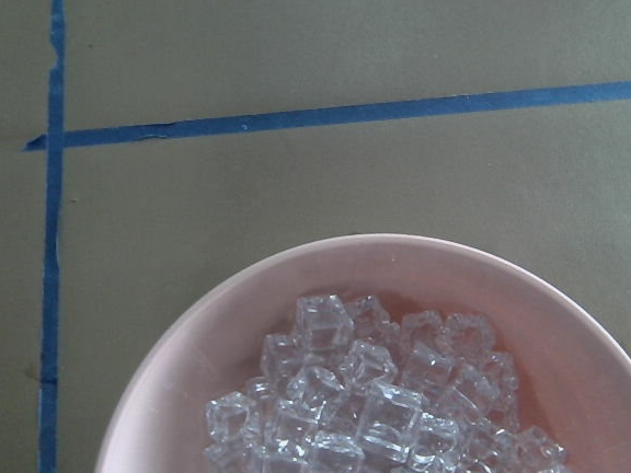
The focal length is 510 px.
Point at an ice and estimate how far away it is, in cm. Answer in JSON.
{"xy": [389, 420], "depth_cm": 22.4}
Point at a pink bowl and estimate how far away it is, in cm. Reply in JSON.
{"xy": [584, 391], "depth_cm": 19.8}
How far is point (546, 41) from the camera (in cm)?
29.2
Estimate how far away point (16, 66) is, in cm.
31.1
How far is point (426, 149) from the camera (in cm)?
28.8
